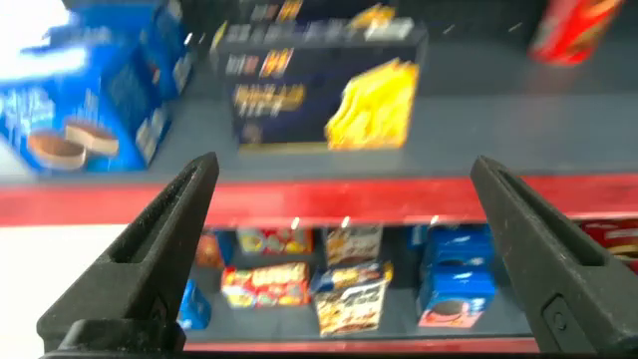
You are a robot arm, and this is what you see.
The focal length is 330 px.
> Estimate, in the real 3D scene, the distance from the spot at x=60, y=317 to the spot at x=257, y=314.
56.2 centimeters
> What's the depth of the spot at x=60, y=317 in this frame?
6.4 centimeters
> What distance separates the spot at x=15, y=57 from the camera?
26.3 centimeters
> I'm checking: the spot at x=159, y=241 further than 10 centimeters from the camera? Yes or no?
no
